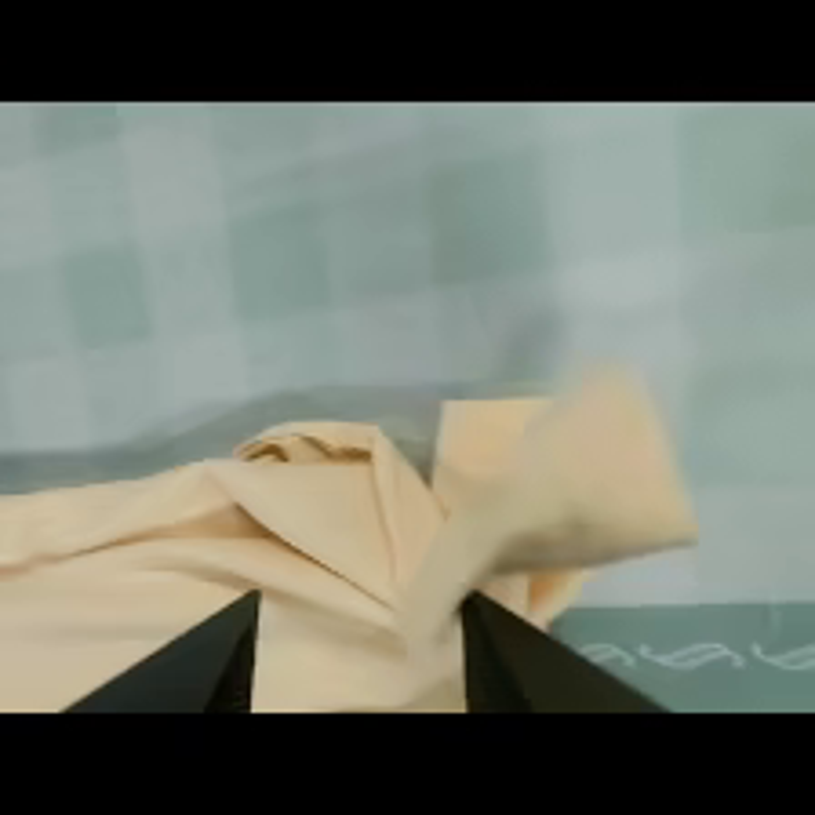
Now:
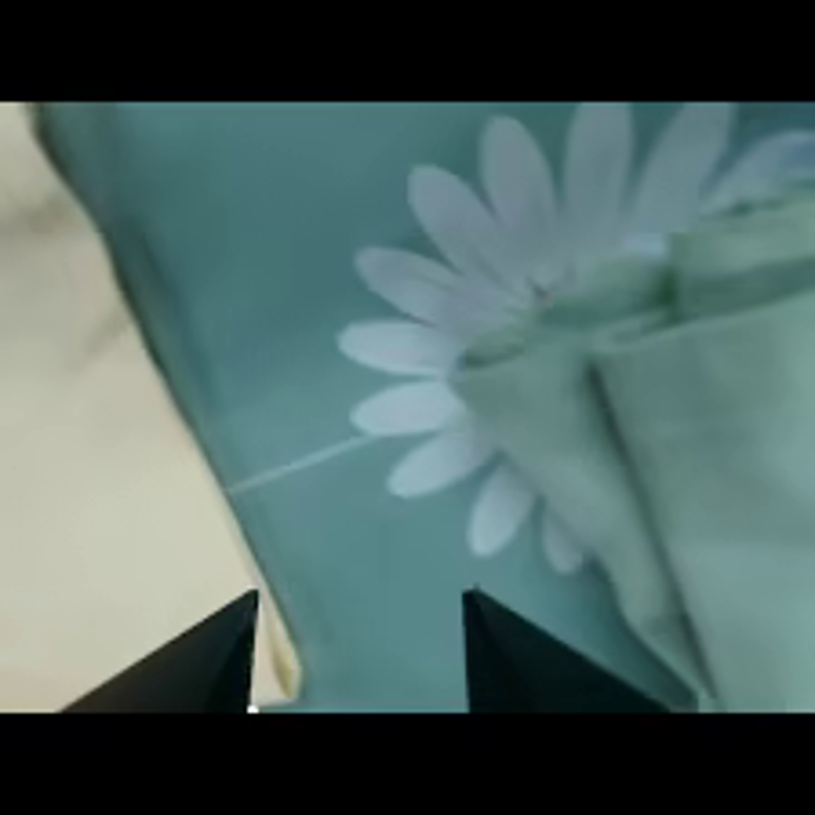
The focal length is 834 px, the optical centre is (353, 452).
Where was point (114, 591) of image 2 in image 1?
out of view
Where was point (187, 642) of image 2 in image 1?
on the gripper
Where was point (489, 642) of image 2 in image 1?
on the gripper
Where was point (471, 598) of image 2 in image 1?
on the gripper
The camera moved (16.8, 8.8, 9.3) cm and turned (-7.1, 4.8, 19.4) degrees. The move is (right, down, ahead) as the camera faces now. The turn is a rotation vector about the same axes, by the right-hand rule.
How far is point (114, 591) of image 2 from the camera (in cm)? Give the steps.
Same point in image 1: out of view, so can't triangulate
Estimated depth ≈ 28.5 cm
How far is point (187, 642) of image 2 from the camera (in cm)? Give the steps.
Same point in image 1: it moves with the camera, so can't triangulate
Estimated depth ≈ 15.9 cm
